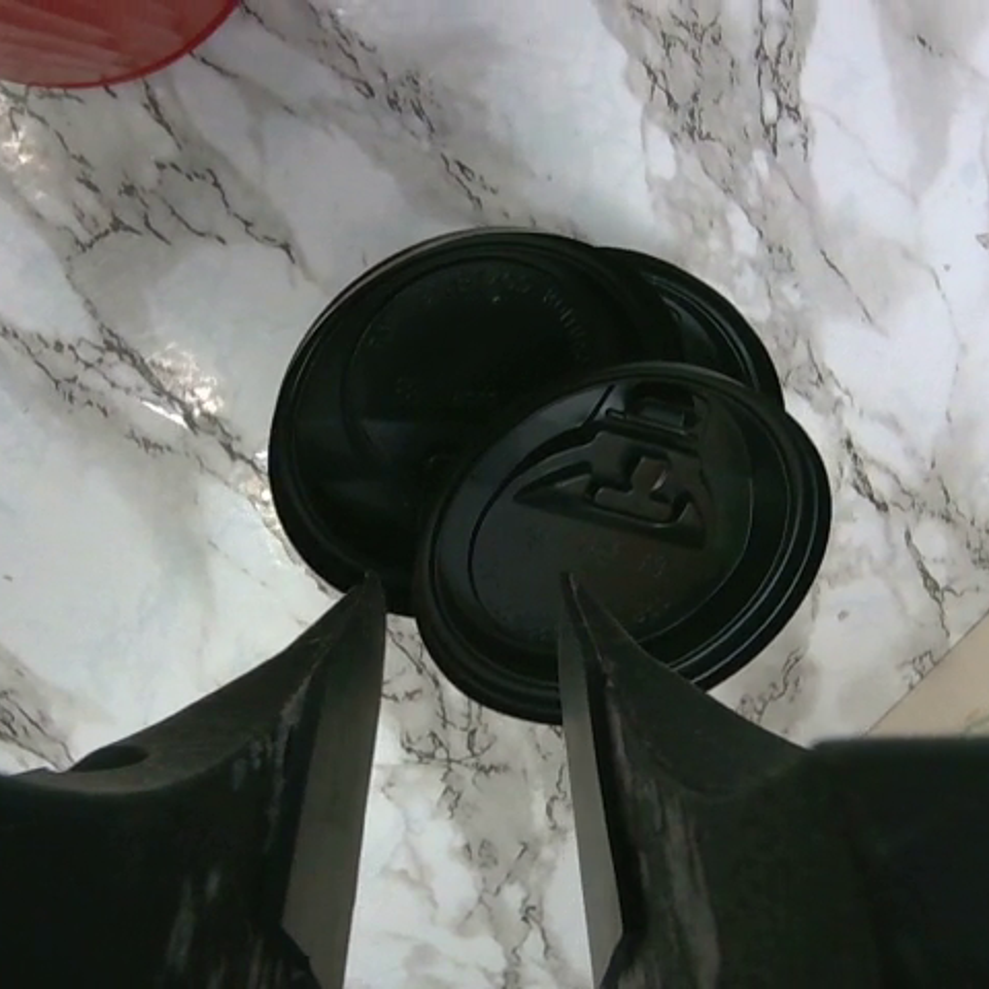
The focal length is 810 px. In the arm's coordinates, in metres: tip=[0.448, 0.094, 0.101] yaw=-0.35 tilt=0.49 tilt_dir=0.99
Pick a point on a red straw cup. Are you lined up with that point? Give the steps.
Red straw cup: at (40, 42)
Going straight down, the gripper lands at: (459, 547)
Error right in the picture: about -0.064 m
Error up in the picture: about 0.094 m
Picture right, in the arm's axes = (cos(yaw), sin(yaw)) = (cos(-0.35), sin(-0.35)) = (0.939, -0.343)
Picture up, in the arm's axes = (-sin(yaw), cos(yaw)) = (0.343, 0.939)
Move = error right * picture right + error up * picture up = -0.064 * (0.939, -0.343) + 0.094 * (0.343, 0.939) = (-0.028, 0.110) m
Goal = tip + move = (0.448, 0.094) + (-0.028, 0.110) = (0.420, 0.204) m
Length of the move = sqrt((-0.028)^2 + 0.110^2) = 0.114 m
Lined up (within 0.02 m)? 0.114 >= 0.02, so no
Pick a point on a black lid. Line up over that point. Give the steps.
Black lid: at (654, 483)
Going straight down, the gripper lands at: (459, 547)
Error right in the picture: about 0.043 m
Error up in the picture: about 0.011 m
Picture right, in the arm's axes = (cos(yaw), sin(yaw)) = (cos(-0.35), sin(-0.35)) = (0.939, -0.343)
Picture up, in the arm's axes = (-sin(yaw), cos(yaw)) = (0.343, 0.939)
Move = error right * picture right + error up * picture up = 0.043 * (0.939, -0.343) + 0.011 * (0.343, 0.939) = (0.044, -0.004) m
Goal = tip + move = (0.448, 0.094) + (0.044, -0.004) = (0.492, 0.090) m
Length of the move = sqrt(0.044^2 + (-0.004)^2) = 0.044 m
Lined up already (within 0.02 m)? 0.044 >= 0.02, so no
